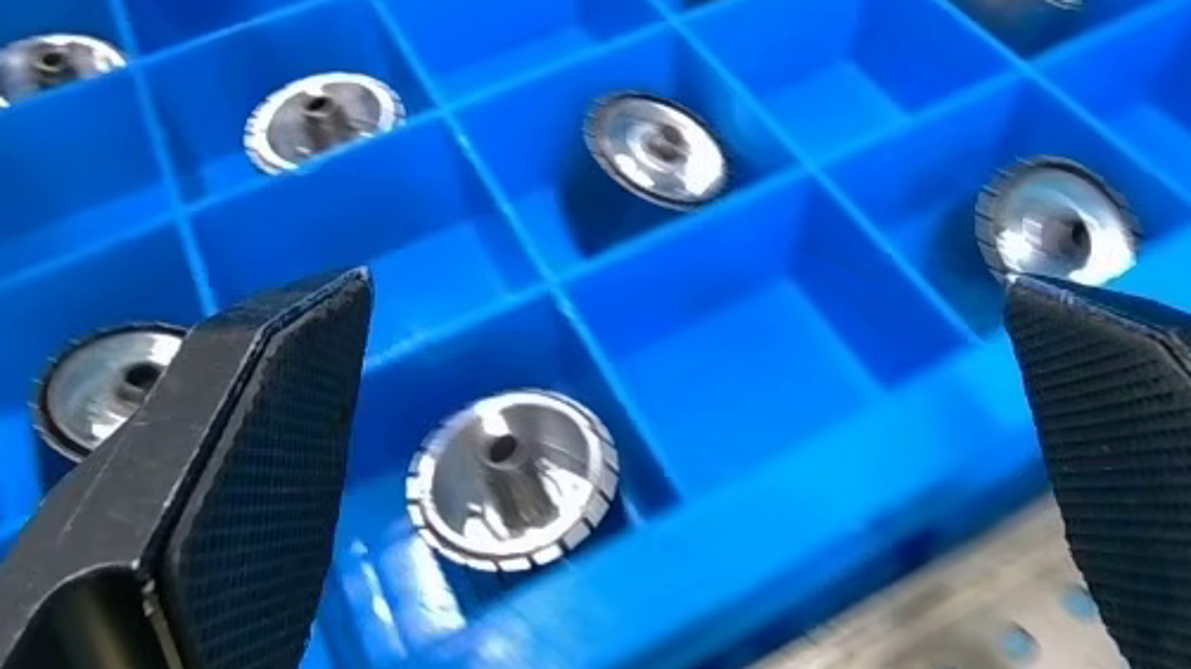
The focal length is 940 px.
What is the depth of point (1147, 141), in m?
0.216
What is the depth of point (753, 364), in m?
0.186
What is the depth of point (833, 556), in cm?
12.0
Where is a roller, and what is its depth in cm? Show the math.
Position in the image: (513, 473)
Opposite edges: (426, 540), (602, 422)
Size in the image = √((602 − 426)² + (540 − 422)²) = 212 px
True size ≈ 3.4 cm
Depth = focal length × true size ÷ size in the image = 940 × 3.4 ÷ 212 = 15.1 cm
